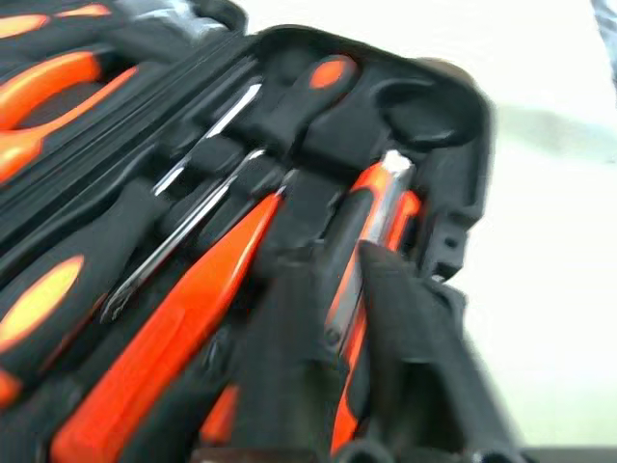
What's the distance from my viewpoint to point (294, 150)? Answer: 17.1 centimetres.
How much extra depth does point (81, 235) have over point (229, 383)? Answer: 3.7 centimetres.
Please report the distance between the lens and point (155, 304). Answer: 11.9 centimetres.
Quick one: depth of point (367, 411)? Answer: 8.8 centimetres.
